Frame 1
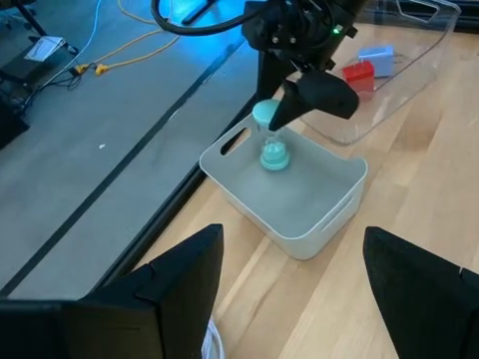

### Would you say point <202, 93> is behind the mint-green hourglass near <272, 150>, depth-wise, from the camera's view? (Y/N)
Y.

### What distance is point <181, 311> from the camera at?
0.07 m.

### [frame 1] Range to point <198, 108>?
2.02 m.

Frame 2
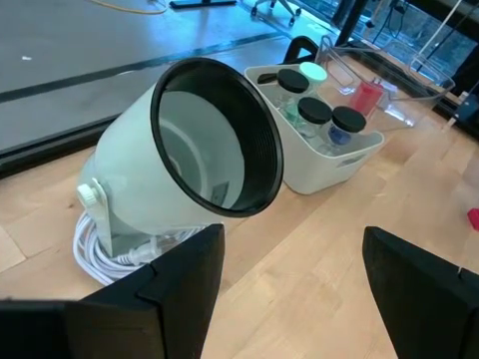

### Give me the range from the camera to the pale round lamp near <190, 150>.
0.30 m.

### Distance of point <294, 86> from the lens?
0.43 m.

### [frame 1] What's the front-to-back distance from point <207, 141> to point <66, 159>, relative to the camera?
0.27 m.

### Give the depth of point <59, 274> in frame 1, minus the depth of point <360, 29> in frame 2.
-0.79 m.

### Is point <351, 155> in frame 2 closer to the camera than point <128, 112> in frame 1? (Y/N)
Y.

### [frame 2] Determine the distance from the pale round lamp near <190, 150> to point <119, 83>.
1.74 m.

